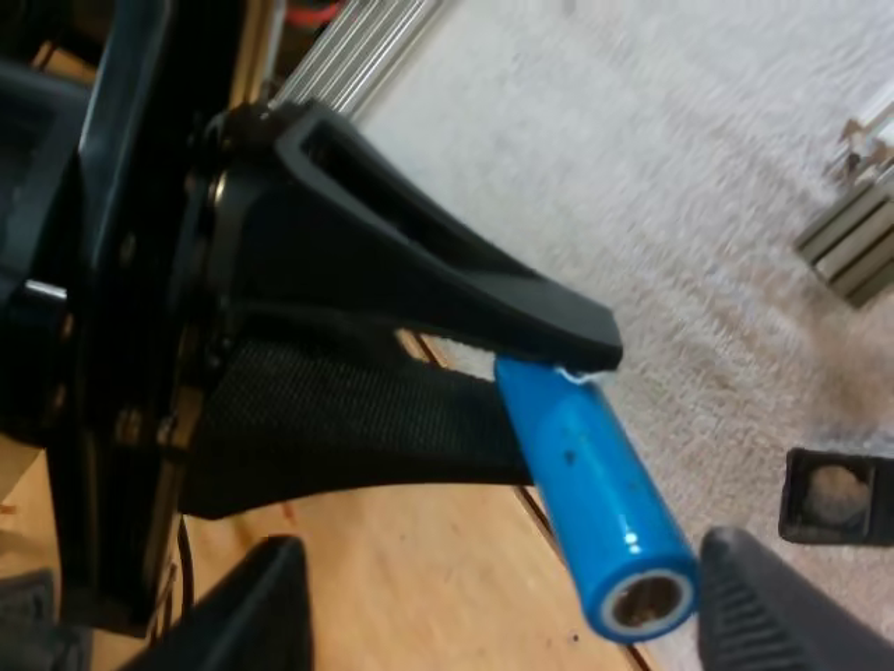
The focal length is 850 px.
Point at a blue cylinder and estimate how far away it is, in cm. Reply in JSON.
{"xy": [629, 555], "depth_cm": 12.7}
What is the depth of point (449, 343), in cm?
51.0
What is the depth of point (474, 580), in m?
0.46
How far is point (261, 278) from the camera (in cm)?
14.4
